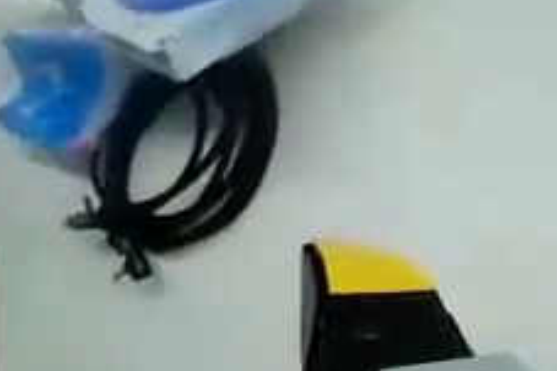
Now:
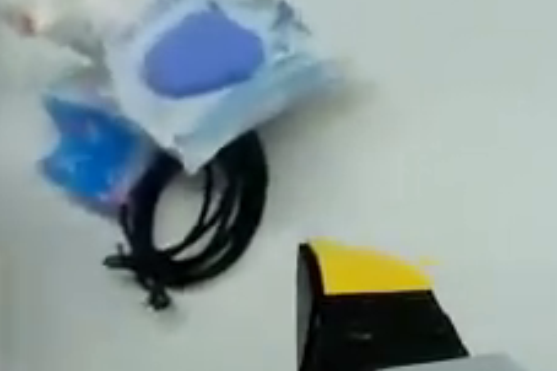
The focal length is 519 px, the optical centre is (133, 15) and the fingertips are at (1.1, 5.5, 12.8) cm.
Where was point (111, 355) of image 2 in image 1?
[77, 327]
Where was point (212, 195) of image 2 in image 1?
[205, 134]
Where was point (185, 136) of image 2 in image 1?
[172, 38]
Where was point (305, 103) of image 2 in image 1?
[324, 7]
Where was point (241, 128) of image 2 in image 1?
[245, 34]
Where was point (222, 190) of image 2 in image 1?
[218, 127]
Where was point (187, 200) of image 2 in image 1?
[173, 144]
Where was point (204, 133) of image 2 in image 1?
[197, 39]
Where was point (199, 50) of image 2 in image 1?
out of view
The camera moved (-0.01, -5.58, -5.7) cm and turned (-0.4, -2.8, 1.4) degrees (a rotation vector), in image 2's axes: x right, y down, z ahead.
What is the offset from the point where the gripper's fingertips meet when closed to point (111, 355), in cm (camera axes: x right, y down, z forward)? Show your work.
Same point in image 1: (77, 327)
Lens distortion: too large to triangulate
Depth by eye: about 28.0 cm
Right of the camera: about -1.4 cm
Down from the camera: about 21.7 cm
Offset = (right, down, depth) - fingertips = (-1.4, 21.7, 28.0) - (1.1, 5.5, 12.8) = (-2.5, 16.2, 15.2) cm
Is that point where the fingertips would close? no
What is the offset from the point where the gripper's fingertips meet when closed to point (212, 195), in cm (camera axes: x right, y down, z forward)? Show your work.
Same point in image 1: (205, 134)
Lens distortion: too large to triangulate
Depth by eye: about 29.0 cm
Right of the camera: about 4.7 cm
Down from the camera: about 10.6 cm
Offset = (right, down, depth) - fingertips = (4.7, 10.6, 29.0) - (1.1, 5.5, 12.8) = (3.6, 5.1, 16.2) cm
Is that point where the fingertips would close? no
